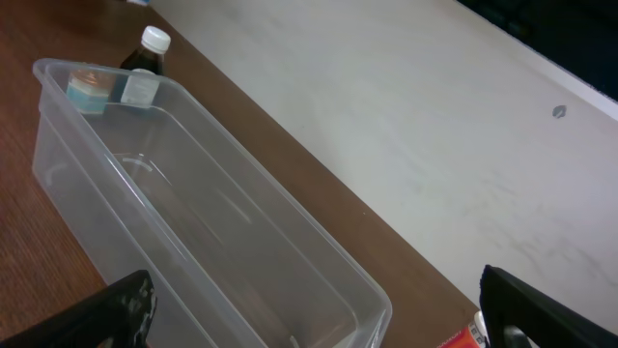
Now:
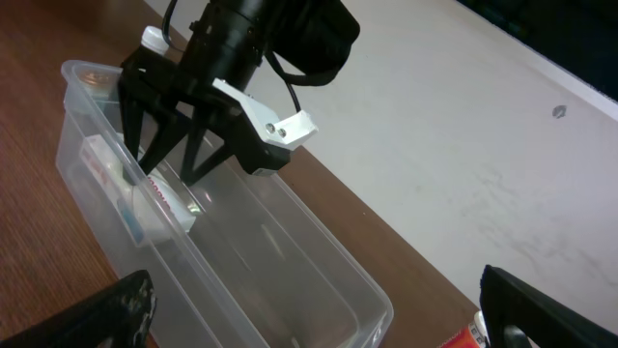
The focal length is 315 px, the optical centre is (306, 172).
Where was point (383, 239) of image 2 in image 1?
[383, 239]
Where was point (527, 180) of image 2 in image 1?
[527, 180]
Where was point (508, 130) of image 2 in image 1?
[508, 130]
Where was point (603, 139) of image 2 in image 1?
[604, 139]
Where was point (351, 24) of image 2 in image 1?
moved
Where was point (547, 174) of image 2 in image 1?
[547, 174]
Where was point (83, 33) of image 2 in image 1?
[83, 33]
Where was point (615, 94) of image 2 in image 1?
[615, 94]
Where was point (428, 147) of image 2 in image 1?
[428, 147]
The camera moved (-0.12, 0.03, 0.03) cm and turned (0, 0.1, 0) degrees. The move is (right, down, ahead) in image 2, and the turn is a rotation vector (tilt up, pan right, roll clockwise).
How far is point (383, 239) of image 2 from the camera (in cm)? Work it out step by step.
In image 1: (383, 239)
Lens distortion: small
With the camera's turn undone = (383, 239) rotated by (0, -0.1, 0) degrees = (382, 239)
Disparity in x = 382 - 383 = -1 px, too small to triangulate
Estimated depth ≈ 58.0 cm
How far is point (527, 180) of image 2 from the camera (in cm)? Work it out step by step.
In image 1: (527, 180)
Lens distortion: small
With the camera's turn undone = (527, 180) rotated by (0, -0.1, 0) degrees = (526, 180)
Disparity in x = 526 - 527 = -1 px, too small to triangulate
Estimated depth ≈ 52.6 cm
